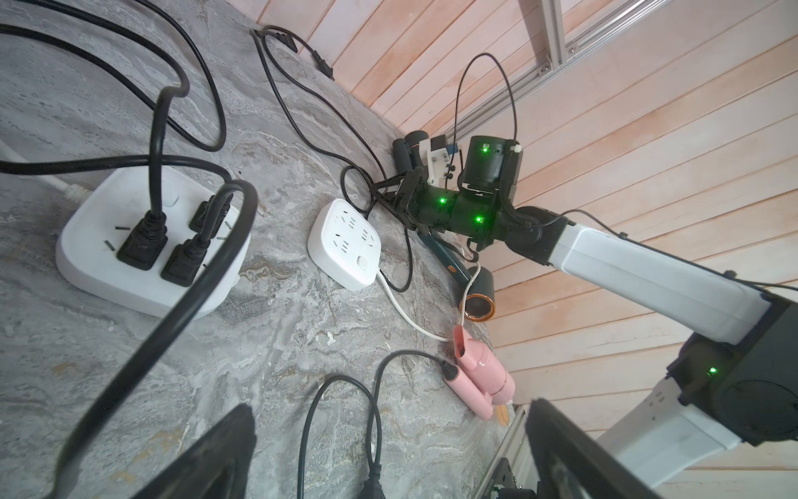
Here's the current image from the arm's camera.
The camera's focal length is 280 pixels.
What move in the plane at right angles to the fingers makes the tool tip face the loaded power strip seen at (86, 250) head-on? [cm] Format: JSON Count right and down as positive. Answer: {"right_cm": -17.8, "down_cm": -1.7}
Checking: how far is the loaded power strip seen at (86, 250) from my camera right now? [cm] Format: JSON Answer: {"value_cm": 16.3}
